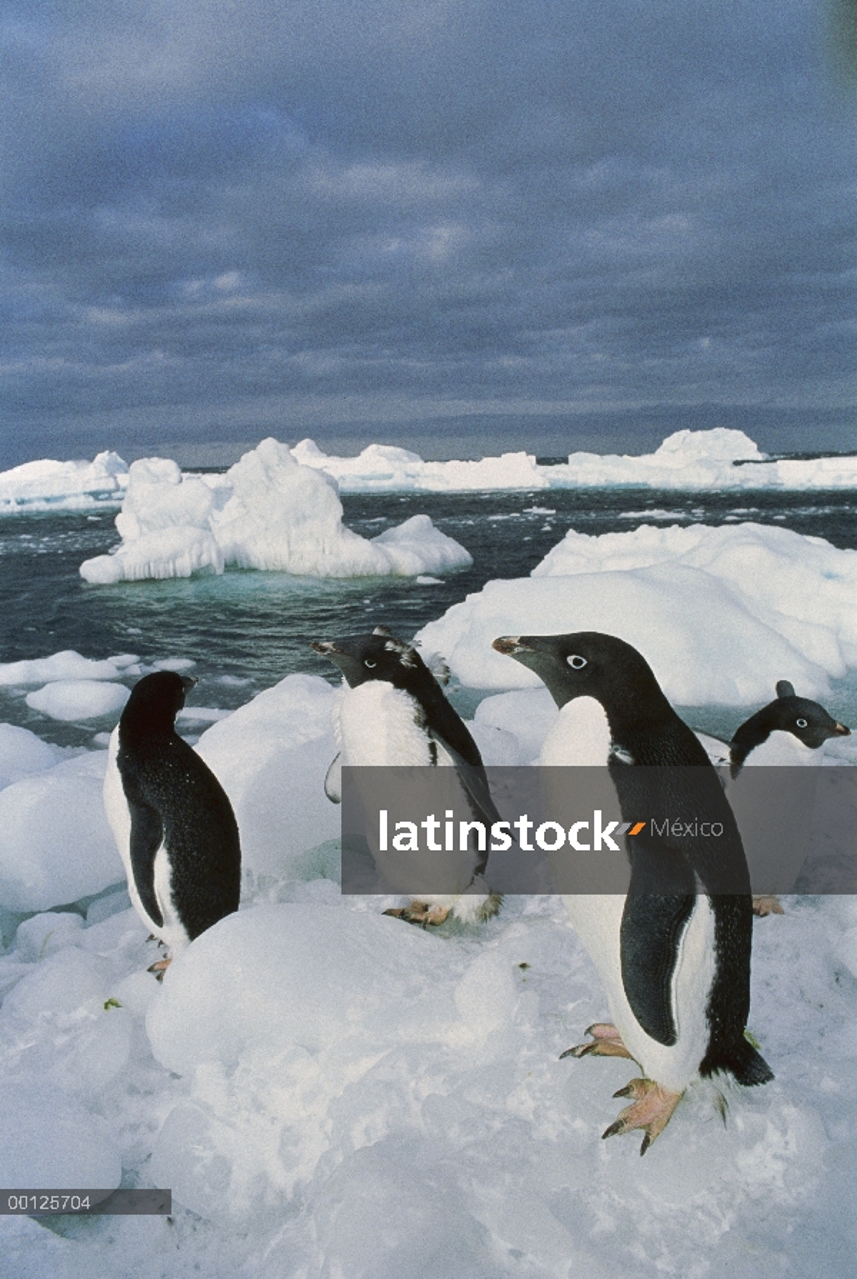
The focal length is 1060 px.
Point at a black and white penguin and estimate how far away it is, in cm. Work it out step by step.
Location: (662, 928)
Edge pixels: (602, 636), (696, 1078)
Size in pixels = √((696 − 602)² + (1078 − 636)²) = 452 px
Physical size ≈ 56.9 cm
Depth = focal length × physical size / size in pixels = 1060 × 56.9 / 452 = 133.4 cm
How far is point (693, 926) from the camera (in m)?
1.302
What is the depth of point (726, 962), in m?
1.322
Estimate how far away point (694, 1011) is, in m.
1.309
